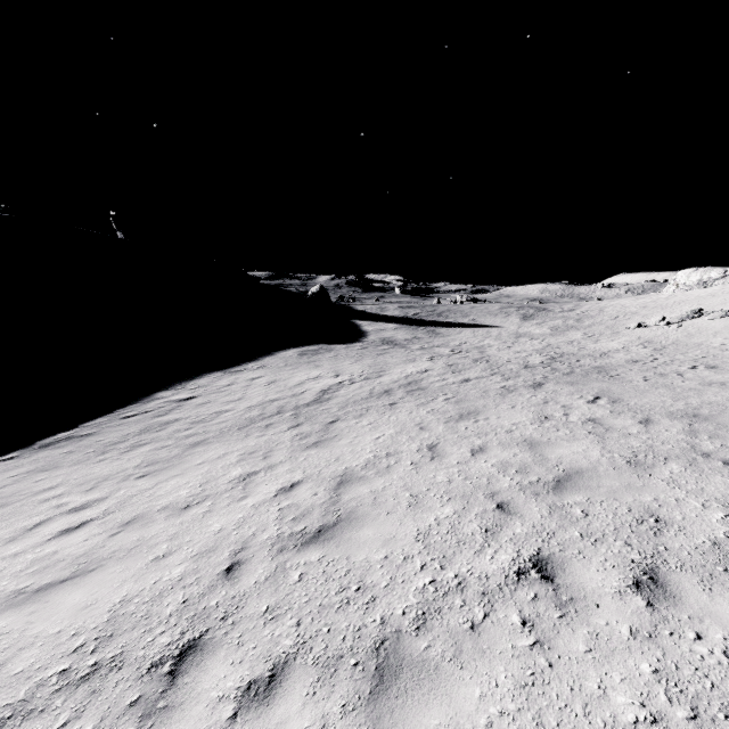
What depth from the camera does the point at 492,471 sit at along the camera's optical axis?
275 inches

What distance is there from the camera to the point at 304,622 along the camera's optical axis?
4.15 meters

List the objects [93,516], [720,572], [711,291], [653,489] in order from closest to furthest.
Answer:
1. [720,572]
2. [653,489]
3. [93,516]
4. [711,291]

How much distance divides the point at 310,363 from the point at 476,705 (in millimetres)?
19783

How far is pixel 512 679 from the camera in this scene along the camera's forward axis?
321 centimetres

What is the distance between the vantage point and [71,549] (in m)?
6.36

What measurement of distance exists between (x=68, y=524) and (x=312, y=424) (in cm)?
614

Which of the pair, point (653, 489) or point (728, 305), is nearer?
point (653, 489)

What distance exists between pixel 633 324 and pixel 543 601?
29605 mm

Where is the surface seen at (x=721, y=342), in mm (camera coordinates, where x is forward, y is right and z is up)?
(18344, 17971, 1118)

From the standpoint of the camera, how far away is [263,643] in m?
3.97

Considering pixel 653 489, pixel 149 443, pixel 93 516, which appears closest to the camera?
pixel 653 489

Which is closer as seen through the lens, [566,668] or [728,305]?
[566,668]

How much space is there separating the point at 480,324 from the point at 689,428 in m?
34.9

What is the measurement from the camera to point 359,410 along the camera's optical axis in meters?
12.3

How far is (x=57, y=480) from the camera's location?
964cm

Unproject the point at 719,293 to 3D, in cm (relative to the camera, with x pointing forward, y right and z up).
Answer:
(3125, 3042, 610)

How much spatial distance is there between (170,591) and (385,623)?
10.1 feet

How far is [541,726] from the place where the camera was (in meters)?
2.84

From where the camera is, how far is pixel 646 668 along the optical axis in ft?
10.3

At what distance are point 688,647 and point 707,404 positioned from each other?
27.8ft

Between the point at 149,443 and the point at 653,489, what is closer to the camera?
the point at 653,489

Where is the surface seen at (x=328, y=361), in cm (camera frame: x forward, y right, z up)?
(2262, -223, 18)
